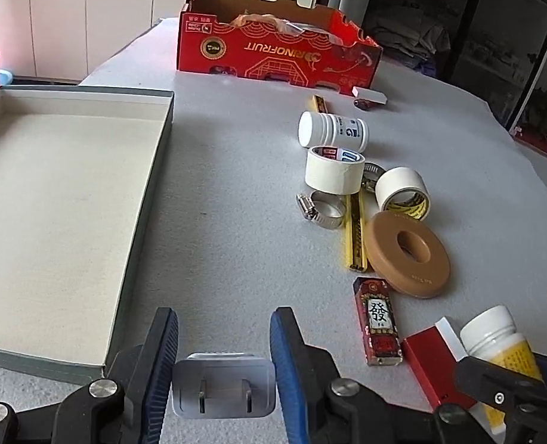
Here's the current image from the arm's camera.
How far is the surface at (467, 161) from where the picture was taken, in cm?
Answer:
I'd estimate 47.6cm.
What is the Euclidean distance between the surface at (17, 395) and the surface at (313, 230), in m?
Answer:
Best guess: 0.242m.
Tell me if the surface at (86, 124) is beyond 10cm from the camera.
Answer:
yes
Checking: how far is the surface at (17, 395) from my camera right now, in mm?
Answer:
Roughly 146mm from the viewpoint.
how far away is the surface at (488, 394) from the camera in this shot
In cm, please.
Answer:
Maybe 13.1cm.
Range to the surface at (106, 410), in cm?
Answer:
Approximately 6.7cm.
